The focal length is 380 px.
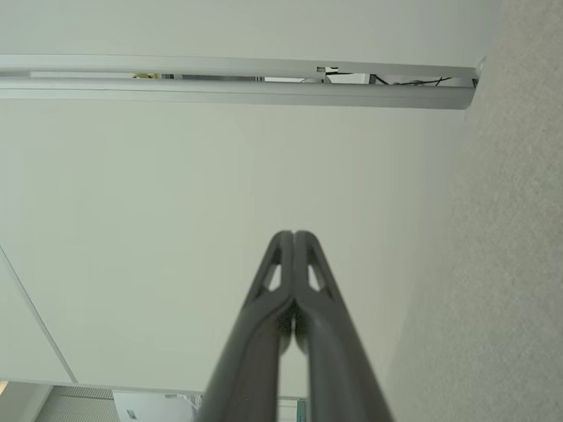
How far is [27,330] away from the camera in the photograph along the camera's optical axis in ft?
3.84

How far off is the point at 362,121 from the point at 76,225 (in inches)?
27.47

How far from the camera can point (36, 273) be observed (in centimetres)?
102.3

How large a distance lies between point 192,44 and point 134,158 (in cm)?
26.4

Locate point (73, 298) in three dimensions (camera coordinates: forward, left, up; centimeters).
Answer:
(106.5, 58.2, -24.6)

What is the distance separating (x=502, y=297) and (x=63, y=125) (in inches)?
31.85

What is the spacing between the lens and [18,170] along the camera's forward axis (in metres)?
0.84

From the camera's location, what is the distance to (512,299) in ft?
0.79

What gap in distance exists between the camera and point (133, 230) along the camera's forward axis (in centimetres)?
89.4

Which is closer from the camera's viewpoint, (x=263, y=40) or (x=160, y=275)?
(x=263, y=40)

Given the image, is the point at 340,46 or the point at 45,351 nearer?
the point at 340,46

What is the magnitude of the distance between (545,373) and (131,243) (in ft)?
2.90

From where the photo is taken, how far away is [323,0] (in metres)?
0.59

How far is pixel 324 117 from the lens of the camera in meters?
0.69

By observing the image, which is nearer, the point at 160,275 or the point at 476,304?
the point at 476,304

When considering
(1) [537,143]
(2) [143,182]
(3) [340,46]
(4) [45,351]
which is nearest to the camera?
(1) [537,143]

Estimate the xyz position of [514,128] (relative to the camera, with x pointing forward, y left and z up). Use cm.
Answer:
(25.7, -16.3, 5.8)

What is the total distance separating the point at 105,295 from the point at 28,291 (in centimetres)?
22.5

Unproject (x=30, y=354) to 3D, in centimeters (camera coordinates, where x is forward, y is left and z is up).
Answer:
(125.1, 83.6, -47.7)

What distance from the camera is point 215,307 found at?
1012 mm

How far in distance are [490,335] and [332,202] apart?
0.53 m

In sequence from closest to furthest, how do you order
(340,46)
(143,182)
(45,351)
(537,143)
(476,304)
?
(537,143), (476,304), (340,46), (143,182), (45,351)

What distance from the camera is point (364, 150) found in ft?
2.34
